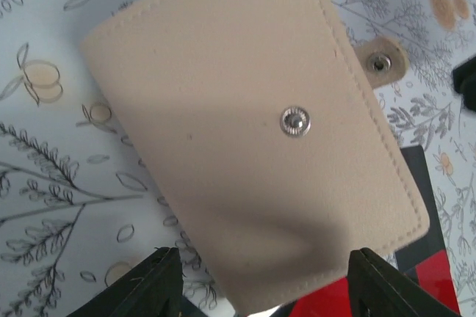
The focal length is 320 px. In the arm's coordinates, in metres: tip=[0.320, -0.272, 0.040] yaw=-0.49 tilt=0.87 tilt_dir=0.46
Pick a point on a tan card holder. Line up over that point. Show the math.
Tan card holder: pixel (228, 71)
Where the gripper would land: (252, 263)
Gap right in the image ≈ -0.017 m
Gap up in the image ≈ 0.057 m
Image right, in the arm's axes = (cos(yaw), sin(yaw)) = (cos(-0.49), sin(-0.49)) = (0.882, -0.471)
Image up, in the arm's axes = (-sin(yaw), cos(yaw)) = (0.471, 0.882)
Move = gap right × image right + gap up × image up = -0.017 × (0.882, -0.471) + 0.057 × (0.471, 0.882) = (0.012, 0.058) m
New position = tip + move = (0.320, -0.272) + (0.012, 0.058) = (0.332, -0.214) m
Distance to move = √(0.012² + 0.058²) = 0.059 m
Lined up before moving (within 0.02 m)? 0.059 ≥ 0.02, so no
